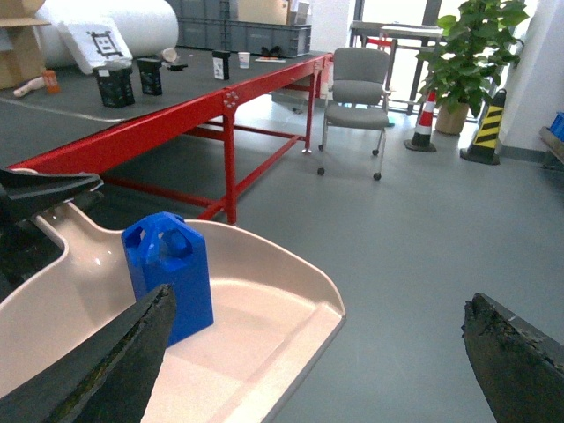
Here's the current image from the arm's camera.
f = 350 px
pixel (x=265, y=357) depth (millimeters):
253
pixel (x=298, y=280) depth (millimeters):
298
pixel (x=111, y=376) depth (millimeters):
69
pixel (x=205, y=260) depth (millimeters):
255
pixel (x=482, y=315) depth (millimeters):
92
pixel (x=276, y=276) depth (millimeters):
304
